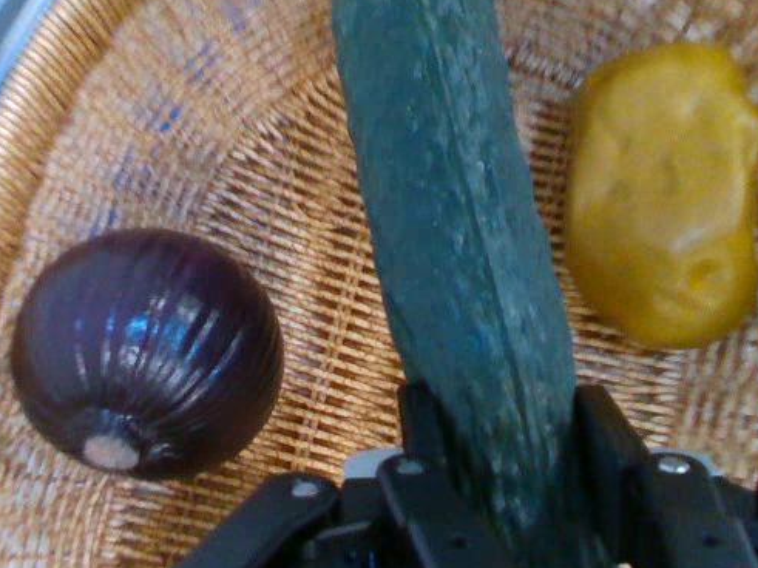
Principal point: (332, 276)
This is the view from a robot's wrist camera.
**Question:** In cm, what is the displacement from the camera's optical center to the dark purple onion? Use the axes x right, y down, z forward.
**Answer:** [-5.0, 2.0, 25.2]

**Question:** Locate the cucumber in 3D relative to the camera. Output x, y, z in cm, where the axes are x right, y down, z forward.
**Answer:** [2.2, -1.1, 16.8]

